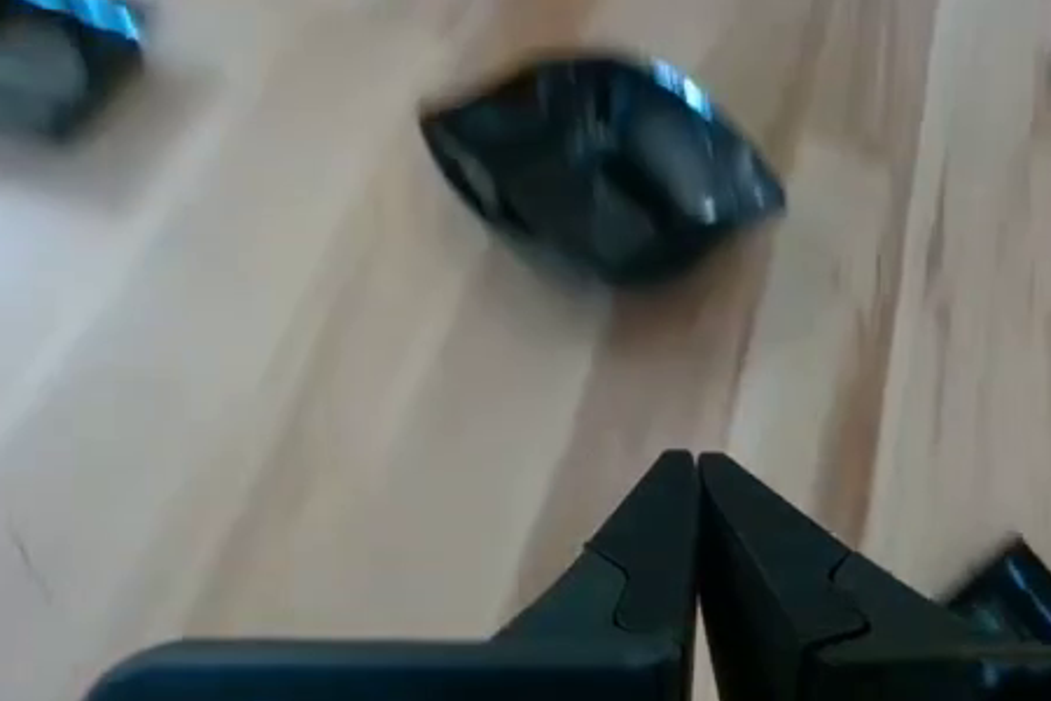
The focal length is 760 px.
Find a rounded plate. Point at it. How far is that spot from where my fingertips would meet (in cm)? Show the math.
Where the fingertips would meet: pixel (705, 494), depth ≈ 11.0 cm
Rounded plate: pixel (608, 157), depth ≈ 23.4 cm
Ahead = object depth − fingertip depth = 23.4 − 11.0 = 12.4 cm
Right of the fingertips ≈ -1.9 cm
Down from the fingertips ≈ -8.2 cm
Straight-line distance = √(ahead² + right² + down²) = √(12.4² + (-1.9)² + (-8.2)²) = 15.0 cm
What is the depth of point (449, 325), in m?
0.223
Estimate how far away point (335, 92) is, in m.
0.254
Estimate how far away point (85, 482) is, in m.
0.189
